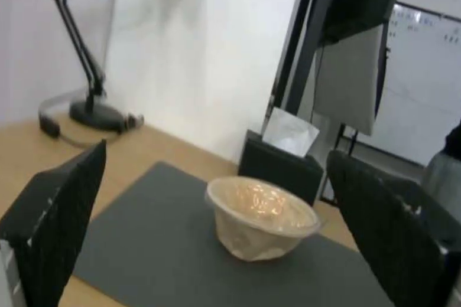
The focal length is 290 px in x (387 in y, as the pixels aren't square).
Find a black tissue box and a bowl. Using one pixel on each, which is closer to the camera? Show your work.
Black tissue box: pixel (268, 163), depth ≈ 72.1 cm
Bowl: pixel (247, 232), depth ≈ 41.7 cm
Compare the depths: 41.7 < 72.1
Answer: bowl
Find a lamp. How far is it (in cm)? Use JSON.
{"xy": [94, 114], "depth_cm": 74.8}
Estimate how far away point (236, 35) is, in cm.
84.2
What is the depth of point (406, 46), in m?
2.355
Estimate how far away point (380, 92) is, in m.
1.771
